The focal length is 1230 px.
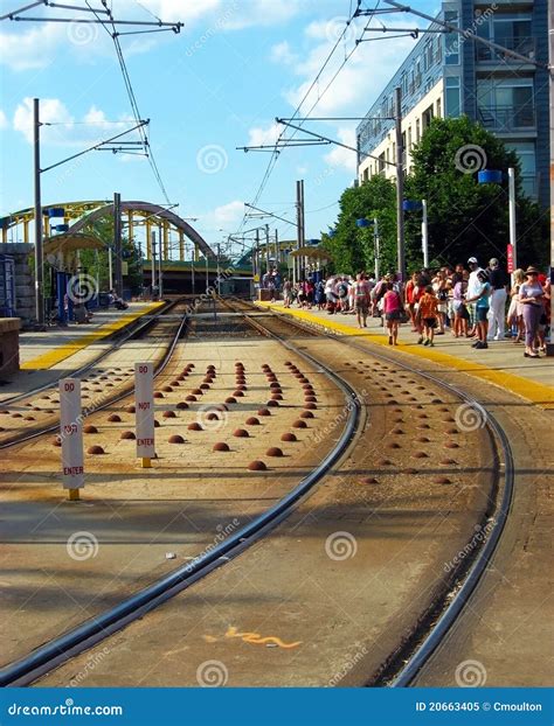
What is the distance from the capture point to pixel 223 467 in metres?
11.7

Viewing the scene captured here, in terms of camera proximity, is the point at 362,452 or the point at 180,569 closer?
the point at 180,569

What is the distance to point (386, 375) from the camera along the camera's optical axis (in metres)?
21.8

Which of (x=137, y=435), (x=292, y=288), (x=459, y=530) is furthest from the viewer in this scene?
(x=292, y=288)

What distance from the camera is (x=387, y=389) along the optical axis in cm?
1909

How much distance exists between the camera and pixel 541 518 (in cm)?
919

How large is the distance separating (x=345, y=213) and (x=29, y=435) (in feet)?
212

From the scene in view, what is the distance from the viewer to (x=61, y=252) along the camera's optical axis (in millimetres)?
49719

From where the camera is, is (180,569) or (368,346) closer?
(180,569)

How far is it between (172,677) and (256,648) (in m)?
0.60

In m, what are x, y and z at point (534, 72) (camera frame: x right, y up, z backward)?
(14.73, 16.60, -70.31)

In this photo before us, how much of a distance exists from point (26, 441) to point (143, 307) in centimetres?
5994

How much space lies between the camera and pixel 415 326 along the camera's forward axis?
33.8m

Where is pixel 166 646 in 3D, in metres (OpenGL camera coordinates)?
(-0.56, -1.45, -6.29)

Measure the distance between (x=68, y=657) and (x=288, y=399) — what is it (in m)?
11.8

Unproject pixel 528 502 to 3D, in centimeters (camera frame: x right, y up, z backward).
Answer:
(201, -112, -983)

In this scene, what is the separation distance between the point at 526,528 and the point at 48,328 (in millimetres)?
35075

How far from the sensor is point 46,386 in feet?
69.1

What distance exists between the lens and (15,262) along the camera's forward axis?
40.1 metres

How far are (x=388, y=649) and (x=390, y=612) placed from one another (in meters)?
0.70

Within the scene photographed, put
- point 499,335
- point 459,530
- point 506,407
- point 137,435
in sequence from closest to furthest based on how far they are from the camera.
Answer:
point 459,530
point 137,435
point 506,407
point 499,335

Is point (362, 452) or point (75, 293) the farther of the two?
point (75, 293)

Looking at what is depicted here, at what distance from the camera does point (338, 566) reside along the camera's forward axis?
310 inches
